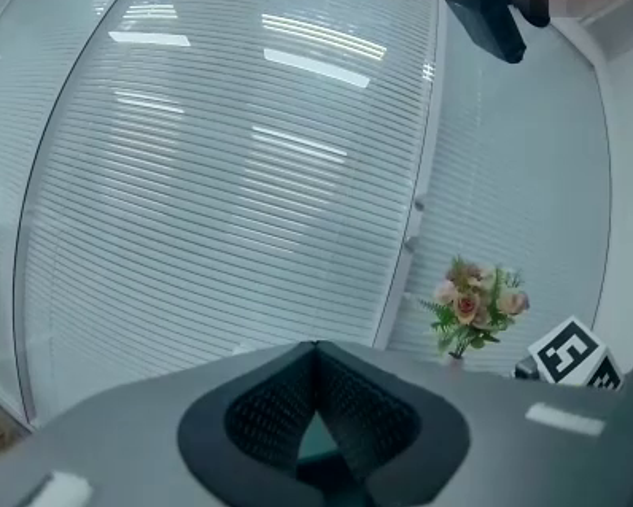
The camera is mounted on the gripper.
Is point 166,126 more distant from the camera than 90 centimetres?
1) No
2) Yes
1) No

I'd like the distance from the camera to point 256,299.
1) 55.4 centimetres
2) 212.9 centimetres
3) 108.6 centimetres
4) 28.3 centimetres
1) 55.4 centimetres

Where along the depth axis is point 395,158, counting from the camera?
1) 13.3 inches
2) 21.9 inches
2) 21.9 inches

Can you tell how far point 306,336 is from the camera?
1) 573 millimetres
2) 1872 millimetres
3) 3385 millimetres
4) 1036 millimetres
1) 573 millimetres

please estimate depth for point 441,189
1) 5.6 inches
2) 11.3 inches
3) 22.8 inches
3) 22.8 inches

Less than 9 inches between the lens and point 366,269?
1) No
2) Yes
1) No

